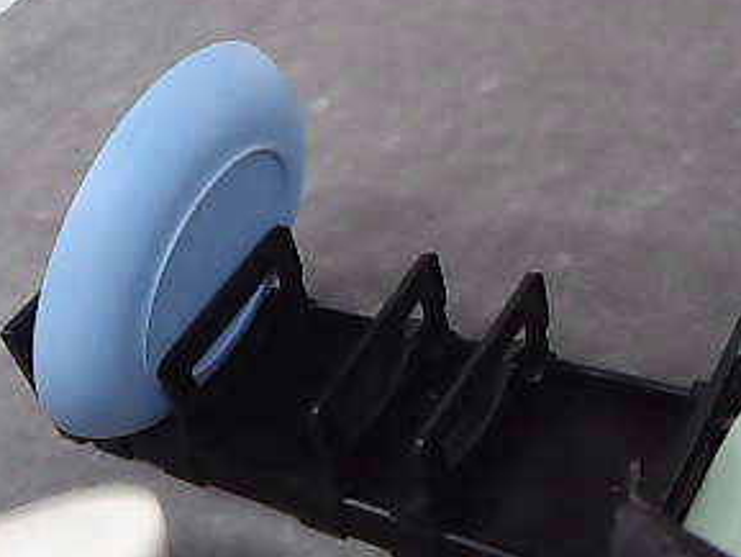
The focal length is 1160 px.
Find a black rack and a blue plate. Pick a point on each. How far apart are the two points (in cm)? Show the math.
Black rack: at (475, 458), depth ≈ 50.8 cm
Blue plate: at (196, 170), depth ≈ 48.3 cm
Difference in the image plane ≈ 17.4 cm
Depth difference = 50.8 - 48.3 = 2.5 cm
Distance = √(difference in the image plane² + depth difference²) = √(17.4² + 2.5²) = 17.6 cm
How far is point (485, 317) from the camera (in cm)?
58.9
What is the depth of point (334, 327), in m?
0.60
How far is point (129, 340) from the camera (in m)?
0.49
